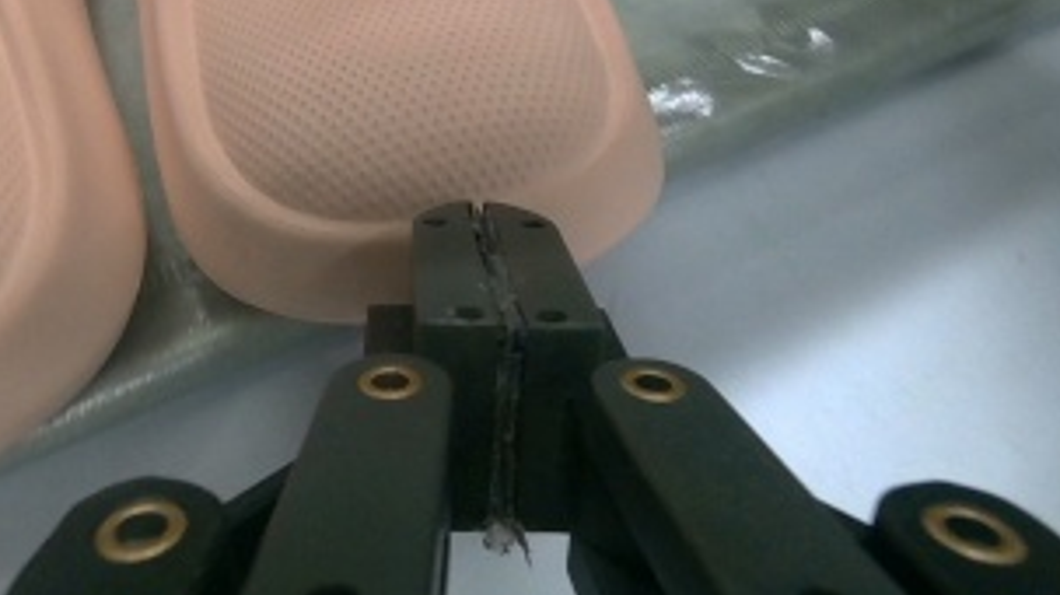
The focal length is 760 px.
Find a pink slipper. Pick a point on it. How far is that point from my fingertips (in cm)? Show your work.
Where the fingertips would meet: at (494, 301), depth: about 11.2 cm
Pink slipper: at (386, 61), depth: about 12.8 cm
Ahead = object depth - fingertip depth = 12.8 - 11.2 = 1.6 cm
Right of the fingertips: about -1.7 cm
Down from the fingertips: about -4.0 cm
Straight-line distance = sqrt(ahead^2 + right^2 + down^2) = sqrt(1.6^2 + (-1.7)^2 + (-4.0)^2) = 4.6 cm
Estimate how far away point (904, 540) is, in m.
0.06
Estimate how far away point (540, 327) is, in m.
0.08
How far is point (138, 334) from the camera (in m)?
0.13
